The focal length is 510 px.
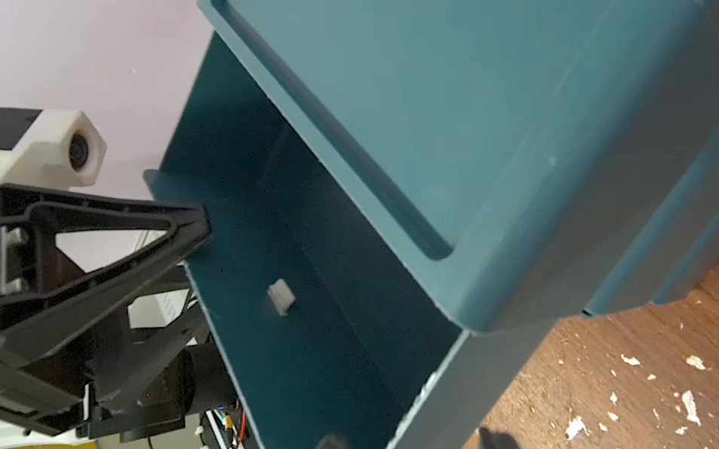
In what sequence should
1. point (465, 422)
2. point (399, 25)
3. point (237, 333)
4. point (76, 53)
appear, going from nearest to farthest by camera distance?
point (399, 25) < point (465, 422) < point (237, 333) < point (76, 53)

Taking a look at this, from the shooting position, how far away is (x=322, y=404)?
0.218m

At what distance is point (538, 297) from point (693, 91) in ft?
0.176

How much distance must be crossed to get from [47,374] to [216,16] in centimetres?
15.5

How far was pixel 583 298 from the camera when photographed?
5.46 inches

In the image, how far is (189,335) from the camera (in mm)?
262

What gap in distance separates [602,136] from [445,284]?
0.044 m

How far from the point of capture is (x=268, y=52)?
187mm

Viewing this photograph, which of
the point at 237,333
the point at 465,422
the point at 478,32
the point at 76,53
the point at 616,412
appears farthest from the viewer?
the point at 76,53

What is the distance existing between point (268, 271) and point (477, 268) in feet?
0.563

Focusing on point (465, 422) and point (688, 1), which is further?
point (465, 422)

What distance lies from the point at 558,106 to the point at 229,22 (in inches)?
6.11

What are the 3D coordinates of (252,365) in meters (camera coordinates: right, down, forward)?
(-0.044, 0.054, 0.221)

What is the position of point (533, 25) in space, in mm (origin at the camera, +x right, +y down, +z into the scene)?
(38, -41, 106)

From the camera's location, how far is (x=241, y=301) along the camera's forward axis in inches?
9.68

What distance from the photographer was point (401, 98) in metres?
0.133

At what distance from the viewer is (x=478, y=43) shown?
0.381 ft

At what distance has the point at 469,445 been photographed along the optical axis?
359mm

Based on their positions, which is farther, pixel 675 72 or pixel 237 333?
pixel 237 333

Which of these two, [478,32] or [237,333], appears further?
[237,333]

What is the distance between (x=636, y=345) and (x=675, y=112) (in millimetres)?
232

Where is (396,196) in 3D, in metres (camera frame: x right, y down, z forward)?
(0.010, -0.007, 0.130)

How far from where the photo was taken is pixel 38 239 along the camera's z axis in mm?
213
